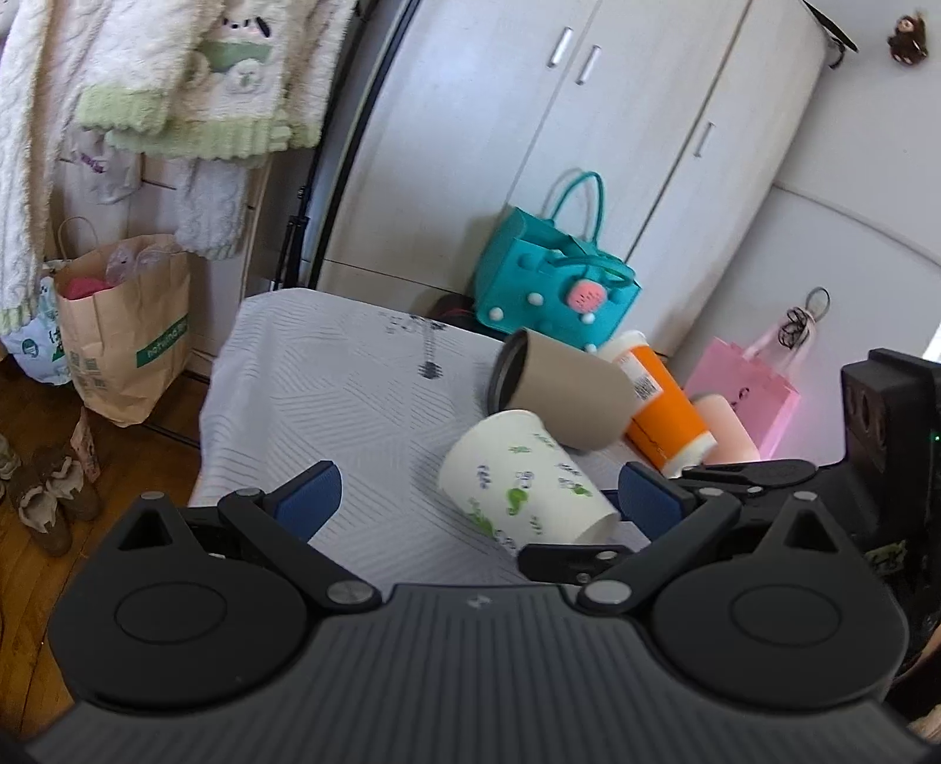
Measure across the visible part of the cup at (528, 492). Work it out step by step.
Actual span ≈ 5.9 cm
Edges: (482, 531), (571, 458)
Span in the image = √((571 - 482)² + (531 - 458)²) = 115 px
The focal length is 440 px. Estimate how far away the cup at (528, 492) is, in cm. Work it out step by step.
Depth = focal length × actual span / span in the image = 440 × 5.9 / 115 = 22.6 cm
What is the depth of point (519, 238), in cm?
77.3
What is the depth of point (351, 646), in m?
0.047
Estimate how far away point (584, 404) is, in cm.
31.5
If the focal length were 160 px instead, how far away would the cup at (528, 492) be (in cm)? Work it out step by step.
Depth = focal length × actual span / span in the image = 160 × 5.9 / 115 = 8.2 cm
